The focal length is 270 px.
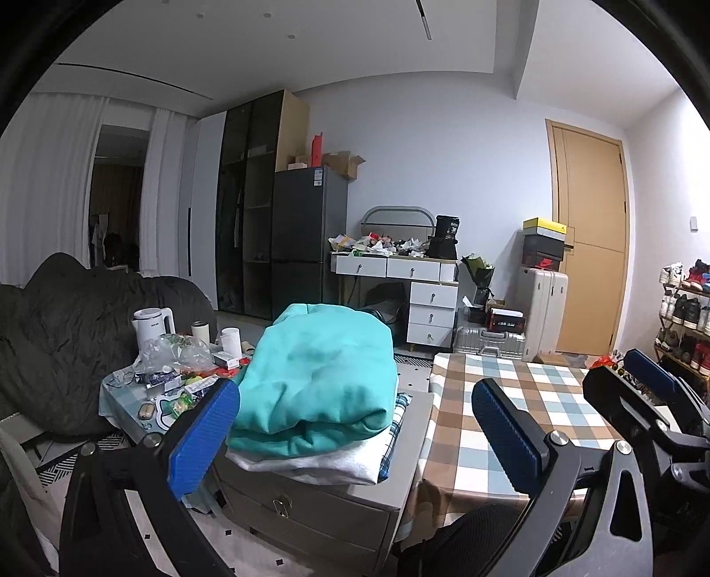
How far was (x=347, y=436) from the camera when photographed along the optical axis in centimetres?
18.7

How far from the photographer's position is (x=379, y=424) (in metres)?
0.177
